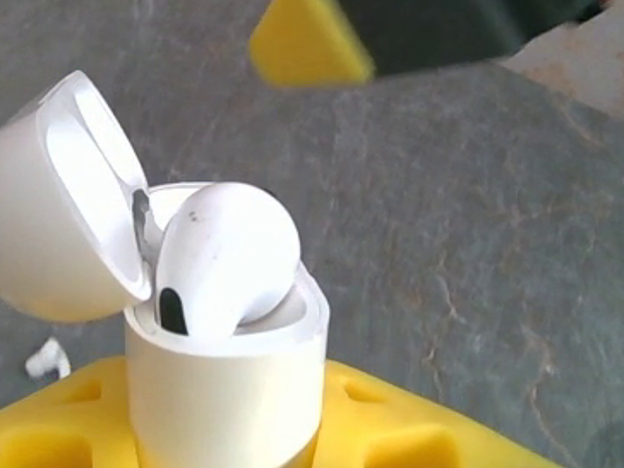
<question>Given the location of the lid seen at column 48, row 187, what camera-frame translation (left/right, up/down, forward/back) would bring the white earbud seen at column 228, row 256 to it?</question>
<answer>Left by 1.6 cm, up by 0.7 cm, back by 1.0 cm</answer>
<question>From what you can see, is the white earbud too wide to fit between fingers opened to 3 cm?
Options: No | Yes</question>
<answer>No</answer>
